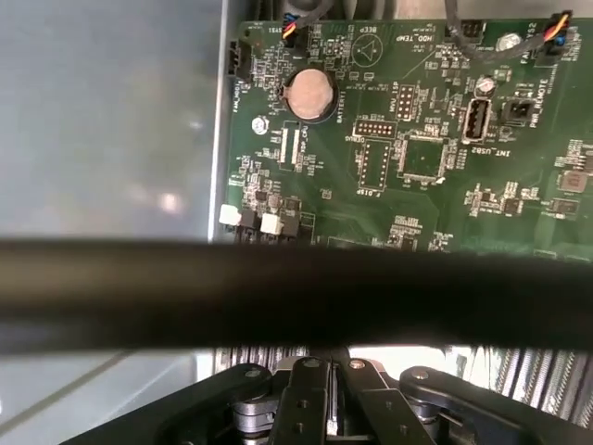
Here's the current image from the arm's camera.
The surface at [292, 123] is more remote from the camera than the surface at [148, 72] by 3.3 centimetres.
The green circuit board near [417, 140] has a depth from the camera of 14.3 centimetres.
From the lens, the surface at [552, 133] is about 12.7 centimetres away.
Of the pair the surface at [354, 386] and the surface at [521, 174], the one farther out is the surface at [521, 174].
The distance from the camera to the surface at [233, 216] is 16.0 centimetres.
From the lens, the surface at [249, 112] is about 16.8 centimetres away.
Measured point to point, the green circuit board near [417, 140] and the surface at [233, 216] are 8.2 centimetres apart.
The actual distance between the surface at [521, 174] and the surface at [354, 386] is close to 9.6 centimetres.
